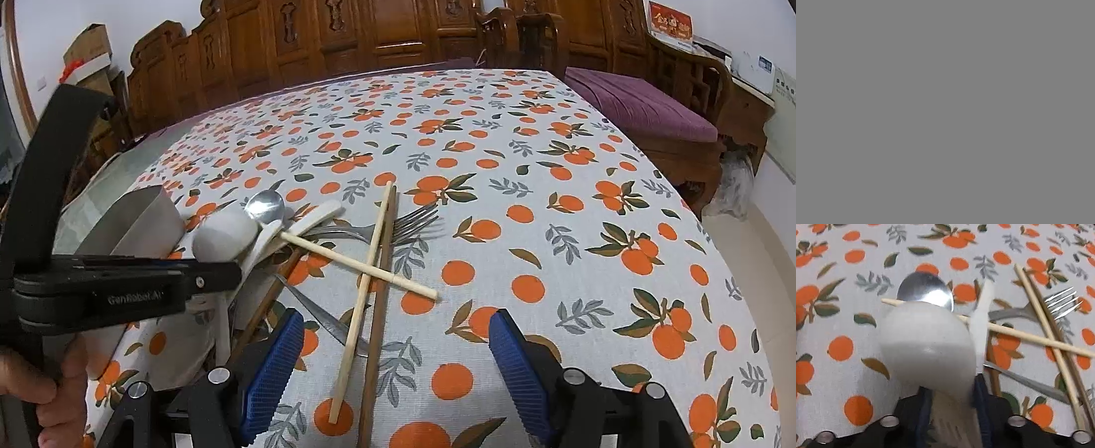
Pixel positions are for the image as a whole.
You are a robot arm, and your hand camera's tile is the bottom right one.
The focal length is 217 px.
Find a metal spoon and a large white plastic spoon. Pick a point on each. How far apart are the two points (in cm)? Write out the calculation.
Metal spoon: pixel (926, 291), depth ~ 15.3 cm
Large white plastic spoon: pixel (928, 344), depth ~ 11.2 cm
Difference in the image plane ~ 3.5 cm
Depth difference = 15.3 - 11.2 = 4.1 cm
Distance = sqrt(difference in the image plane**2 + depth difference**2) = sqrt(3.5**2 + 4.1**2) = 5.4 cm
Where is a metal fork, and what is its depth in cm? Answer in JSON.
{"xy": [1061, 301], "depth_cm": 21.1}
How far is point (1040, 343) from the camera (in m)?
0.18
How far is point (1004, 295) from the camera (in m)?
0.20
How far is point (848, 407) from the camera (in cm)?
12.7
